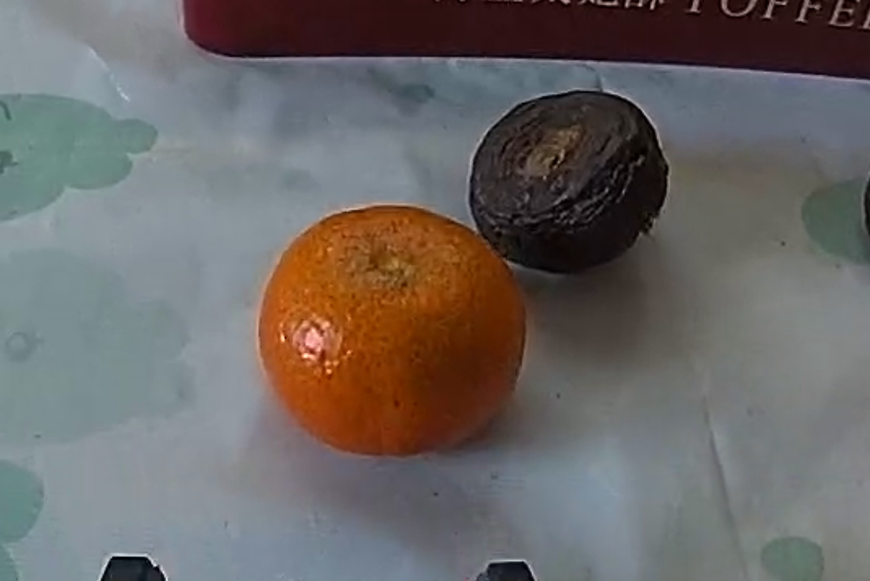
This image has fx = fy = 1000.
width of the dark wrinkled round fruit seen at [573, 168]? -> 37 millimeters
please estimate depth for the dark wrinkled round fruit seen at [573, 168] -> 172 millimeters
